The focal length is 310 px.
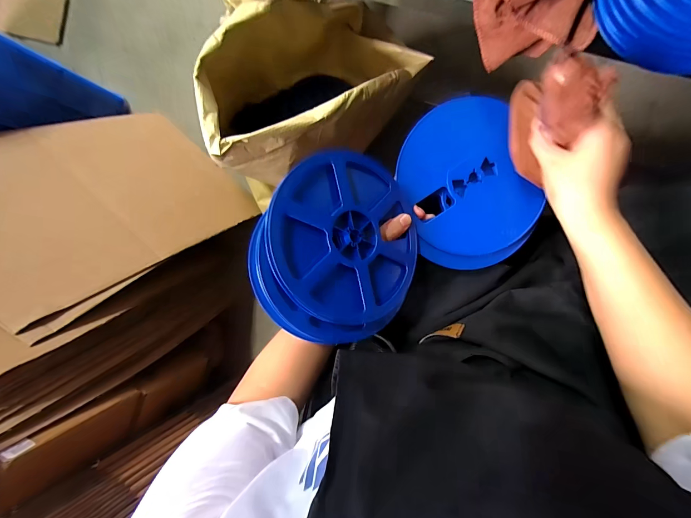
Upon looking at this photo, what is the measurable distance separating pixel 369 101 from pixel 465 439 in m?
0.471

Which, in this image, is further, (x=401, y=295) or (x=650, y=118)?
(x=650, y=118)

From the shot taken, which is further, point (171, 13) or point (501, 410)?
point (171, 13)

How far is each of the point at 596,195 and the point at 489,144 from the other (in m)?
0.117

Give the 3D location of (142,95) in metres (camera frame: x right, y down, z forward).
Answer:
(-0.561, -0.451, 0.866)

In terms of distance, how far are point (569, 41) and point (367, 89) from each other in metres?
0.256

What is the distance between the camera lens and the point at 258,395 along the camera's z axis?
0.348m

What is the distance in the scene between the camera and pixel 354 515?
0.176 metres

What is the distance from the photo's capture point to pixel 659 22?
0.290 meters

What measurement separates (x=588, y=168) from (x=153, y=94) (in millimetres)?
1015

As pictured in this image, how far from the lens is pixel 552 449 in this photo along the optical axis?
0.665ft

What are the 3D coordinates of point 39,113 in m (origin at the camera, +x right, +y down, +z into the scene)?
(-0.691, -0.329, 0.709)

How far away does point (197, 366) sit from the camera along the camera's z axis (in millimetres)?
763

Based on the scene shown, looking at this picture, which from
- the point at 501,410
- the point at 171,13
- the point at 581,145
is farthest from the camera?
the point at 171,13

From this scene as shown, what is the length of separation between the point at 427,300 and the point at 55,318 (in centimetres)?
58.9

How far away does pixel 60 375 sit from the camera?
0.498 meters

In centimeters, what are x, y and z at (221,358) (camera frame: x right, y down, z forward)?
(-33.3, 26.6, 83.9)

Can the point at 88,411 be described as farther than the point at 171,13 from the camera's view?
No

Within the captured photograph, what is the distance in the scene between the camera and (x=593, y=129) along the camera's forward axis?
0.293 meters

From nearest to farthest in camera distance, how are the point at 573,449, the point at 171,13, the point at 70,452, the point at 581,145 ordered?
1. the point at 573,449
2. the point at 581,145
3. the point at 70,452
4. the point at 171,13

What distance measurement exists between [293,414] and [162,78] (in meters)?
0.946

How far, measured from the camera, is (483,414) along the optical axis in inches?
9.30

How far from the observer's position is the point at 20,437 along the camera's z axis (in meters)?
0.427
